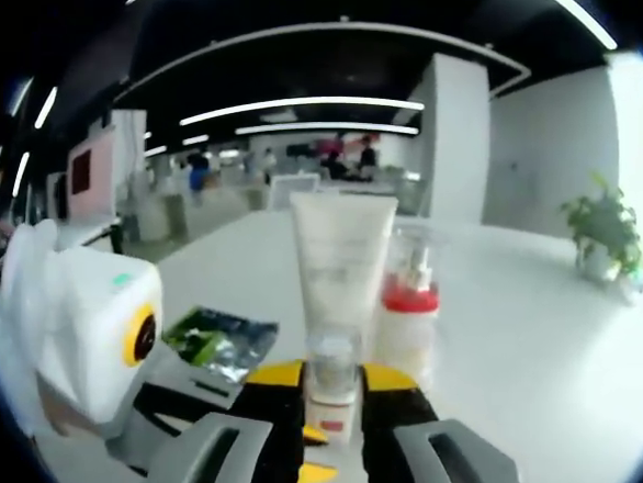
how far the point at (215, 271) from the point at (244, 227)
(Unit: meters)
0.36 m

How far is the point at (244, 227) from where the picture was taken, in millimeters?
801 mm

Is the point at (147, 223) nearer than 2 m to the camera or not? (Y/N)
N

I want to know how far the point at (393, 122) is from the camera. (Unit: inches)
138 in

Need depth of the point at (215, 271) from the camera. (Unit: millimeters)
461 mm

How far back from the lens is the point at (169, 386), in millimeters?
91 mm

